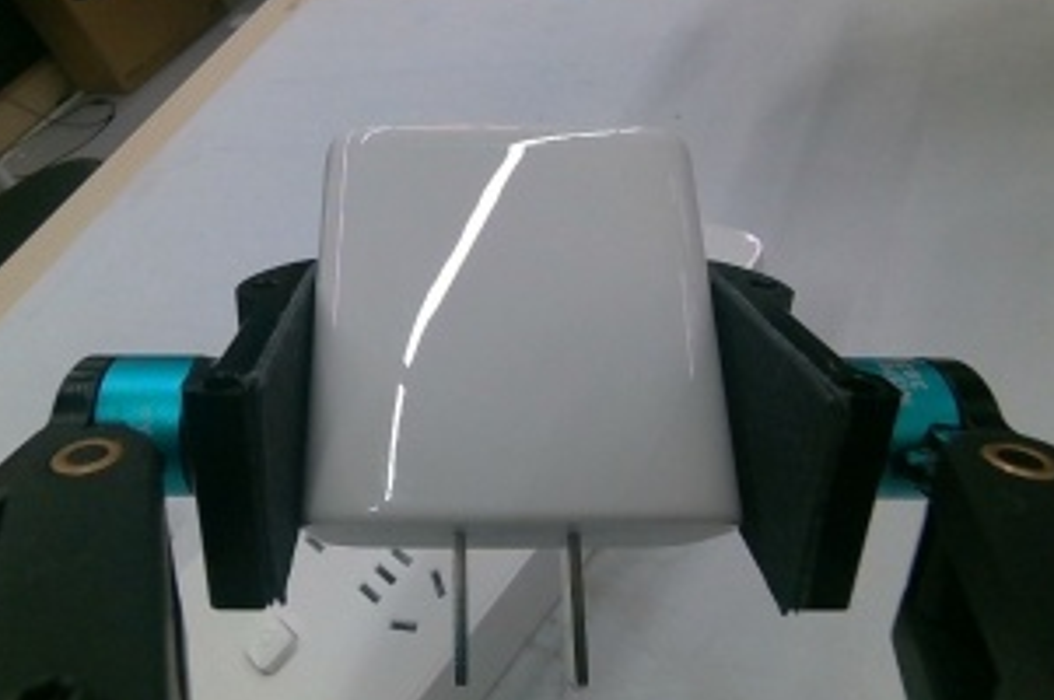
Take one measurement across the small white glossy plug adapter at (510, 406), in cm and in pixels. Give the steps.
Actual span ≈ 4.7 cm
Opposite edges: (313, 406), (723, 406)
Span in the image = 723 - 313 = 410 px
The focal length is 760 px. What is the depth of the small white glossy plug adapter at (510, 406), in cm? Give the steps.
Depth = focal length · actual span / span in the image = 760 · 4.7 / 410 = 8.7 cm
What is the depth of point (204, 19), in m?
2.591
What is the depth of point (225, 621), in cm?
21.3
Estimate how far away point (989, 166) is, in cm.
27.2
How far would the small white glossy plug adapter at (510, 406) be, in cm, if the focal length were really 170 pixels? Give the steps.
Depth = focal length · actual span / span in the image = 170 · 4.7 / 410 = 1.9 cm
